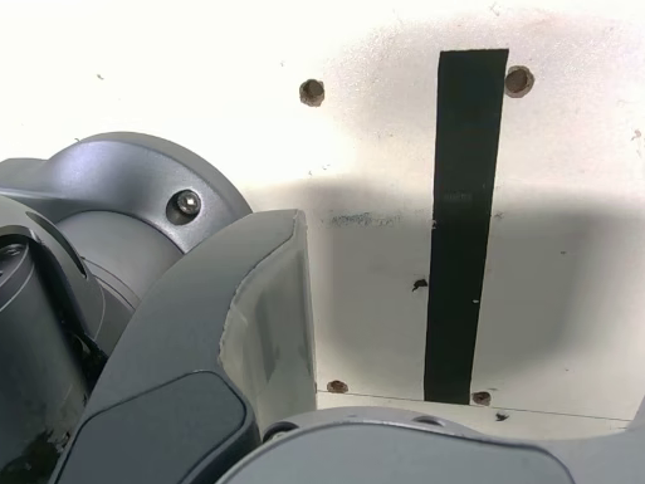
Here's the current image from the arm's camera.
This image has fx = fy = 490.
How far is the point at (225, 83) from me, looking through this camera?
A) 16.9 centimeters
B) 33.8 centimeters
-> A) 16.9 centimeters
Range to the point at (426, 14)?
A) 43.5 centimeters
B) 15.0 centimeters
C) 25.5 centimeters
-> B) 15.0 centimeters
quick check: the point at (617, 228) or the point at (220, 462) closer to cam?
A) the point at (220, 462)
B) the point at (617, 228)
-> A) the point at (220, 462)
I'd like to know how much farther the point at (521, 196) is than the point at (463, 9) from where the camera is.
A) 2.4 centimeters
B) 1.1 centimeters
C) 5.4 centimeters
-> A) 2.4 centimeters
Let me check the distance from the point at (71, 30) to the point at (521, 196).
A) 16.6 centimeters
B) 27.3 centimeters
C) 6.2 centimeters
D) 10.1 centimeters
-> A) 16.6 centimeters
